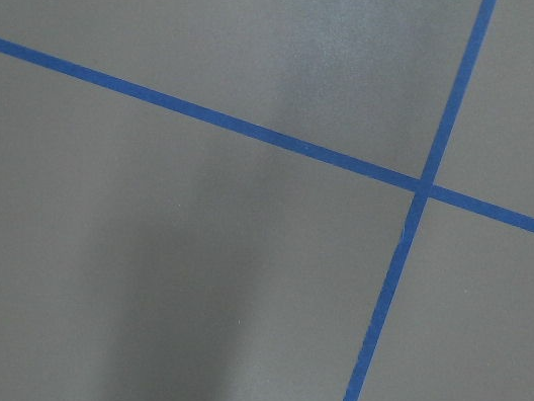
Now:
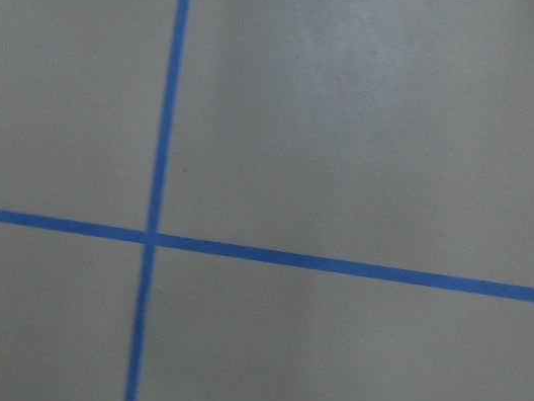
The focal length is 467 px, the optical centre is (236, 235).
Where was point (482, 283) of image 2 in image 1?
[244, 126]
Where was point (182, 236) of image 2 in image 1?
out of view
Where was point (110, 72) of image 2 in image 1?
out of view
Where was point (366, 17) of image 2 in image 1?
out of view
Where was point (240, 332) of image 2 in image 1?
[6, 131]
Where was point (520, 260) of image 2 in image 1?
[283, 111]
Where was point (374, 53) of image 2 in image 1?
out of view
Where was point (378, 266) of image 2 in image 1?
[151, 92]
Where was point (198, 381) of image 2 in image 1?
out of view
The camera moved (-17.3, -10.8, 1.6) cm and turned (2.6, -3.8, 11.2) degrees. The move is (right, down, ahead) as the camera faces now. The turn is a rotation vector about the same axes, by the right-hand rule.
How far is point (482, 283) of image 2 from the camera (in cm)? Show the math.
In image 1: (244, 126)
Lens distortion: small
With the camera's turn undone = (244, 126) rotated by (-2.6, 3.8, -11.2) degrees = (255, 145)
Parallax in x = 255 − 482 = -227 px
Pixels from centre = 255 − 236 = 19 px
Depth = (focal length × move right − pixels from centre × move ahead) ÷ parallax = (467 × (-17.3) − 19 × 1.6) ÷ (-227) = (-8079.1 − 30.4) ÷ (-227) = -8109.5 ÷ (-227) = 35.7 cm
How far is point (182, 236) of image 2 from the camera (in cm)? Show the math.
In image 1: out of view, so can't triangulate
Depth by eye ≈ 37.9 cm
